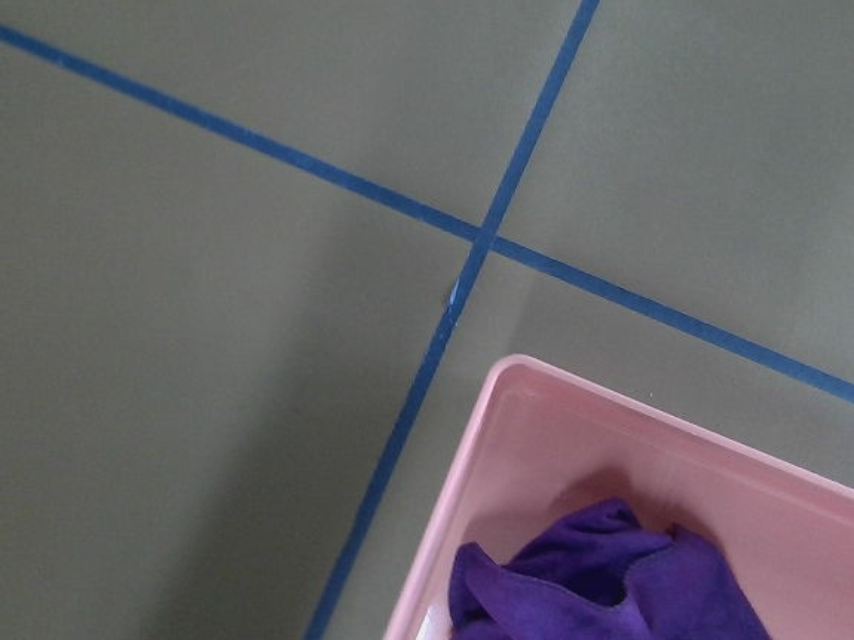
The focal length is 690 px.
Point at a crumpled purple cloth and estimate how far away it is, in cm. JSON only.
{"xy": [624, 619], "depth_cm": 34.7}
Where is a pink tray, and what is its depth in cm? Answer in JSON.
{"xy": [715, 472], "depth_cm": 40.3}
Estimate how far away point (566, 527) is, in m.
0.370
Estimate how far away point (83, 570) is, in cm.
40.9
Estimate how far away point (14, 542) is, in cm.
41.1
